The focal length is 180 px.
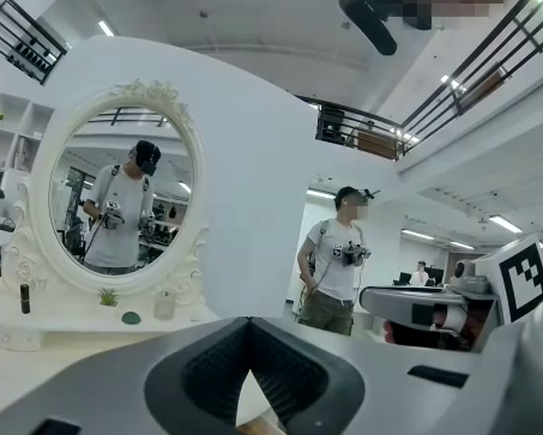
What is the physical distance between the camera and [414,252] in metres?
4.113

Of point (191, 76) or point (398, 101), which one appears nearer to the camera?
point (191, 76)

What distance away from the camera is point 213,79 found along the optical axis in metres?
1.041

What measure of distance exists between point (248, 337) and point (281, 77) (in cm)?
591.7

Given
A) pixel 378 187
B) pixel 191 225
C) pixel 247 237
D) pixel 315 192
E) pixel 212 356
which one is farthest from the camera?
pixel 315 192

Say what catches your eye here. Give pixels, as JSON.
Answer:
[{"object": "oval mirror", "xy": [120, 191]}]

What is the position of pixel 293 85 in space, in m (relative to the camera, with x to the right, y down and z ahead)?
(0.687, -3.796, 4.621)

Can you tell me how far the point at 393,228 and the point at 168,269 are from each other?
178.30 inches

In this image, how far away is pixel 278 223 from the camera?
0.955 metres

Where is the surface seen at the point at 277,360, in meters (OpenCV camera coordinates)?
(0.004, 0.067, 0.071)

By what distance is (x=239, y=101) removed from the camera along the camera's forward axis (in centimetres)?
102.4

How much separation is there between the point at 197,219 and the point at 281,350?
0.603 meters

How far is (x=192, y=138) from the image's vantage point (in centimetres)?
57.1

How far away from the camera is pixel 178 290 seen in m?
0.543

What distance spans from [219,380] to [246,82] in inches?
55.95

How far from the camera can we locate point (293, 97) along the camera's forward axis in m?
1.081

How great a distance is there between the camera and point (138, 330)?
0.361 meters

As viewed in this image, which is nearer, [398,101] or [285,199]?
[285,199]
